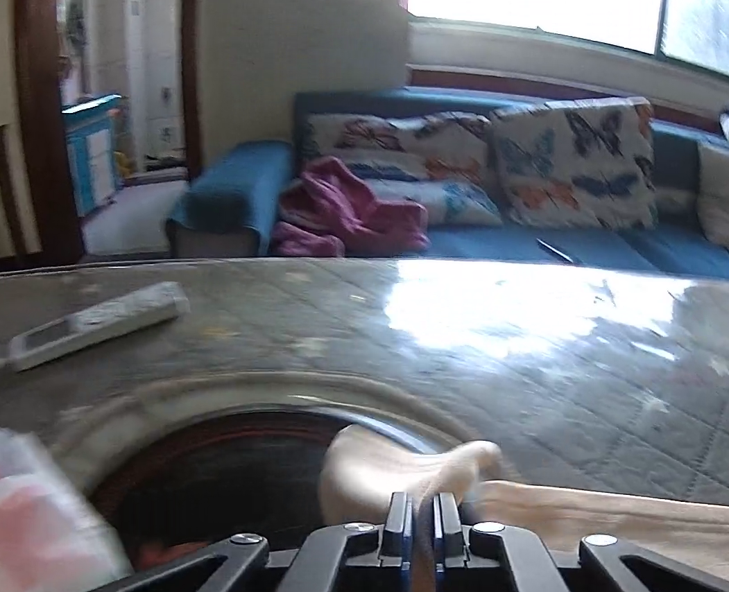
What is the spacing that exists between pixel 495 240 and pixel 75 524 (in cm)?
139.2

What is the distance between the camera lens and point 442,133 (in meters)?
1.665

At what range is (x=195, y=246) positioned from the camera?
3.797 feet

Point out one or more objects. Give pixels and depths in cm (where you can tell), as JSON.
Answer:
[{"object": "slim remote", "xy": [96, 325], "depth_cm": 38.7}, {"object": "table", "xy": [627, 378], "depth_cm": 34.2}, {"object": "dark round glass plate", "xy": [225, 475]}, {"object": "cream garment", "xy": [696, 550], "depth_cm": 19.7}]

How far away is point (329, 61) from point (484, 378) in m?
1.714

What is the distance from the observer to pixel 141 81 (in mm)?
3750

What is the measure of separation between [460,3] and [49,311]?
2.515 meters

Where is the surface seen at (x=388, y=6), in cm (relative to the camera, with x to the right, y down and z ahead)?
(5.5, -107.9, 169.0)

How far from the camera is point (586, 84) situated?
7.522ft

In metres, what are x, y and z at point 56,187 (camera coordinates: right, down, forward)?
(-1.461, -0.568, 2.099)

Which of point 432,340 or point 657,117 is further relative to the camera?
point 657,117

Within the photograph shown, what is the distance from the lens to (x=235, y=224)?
1150 mm

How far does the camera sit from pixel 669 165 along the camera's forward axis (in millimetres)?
1737

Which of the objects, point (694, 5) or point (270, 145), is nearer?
point (270, 145)

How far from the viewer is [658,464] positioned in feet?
0.863

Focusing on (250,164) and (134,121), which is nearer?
(250,164)

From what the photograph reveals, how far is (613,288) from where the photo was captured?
475mm

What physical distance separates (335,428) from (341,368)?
0.060 meters
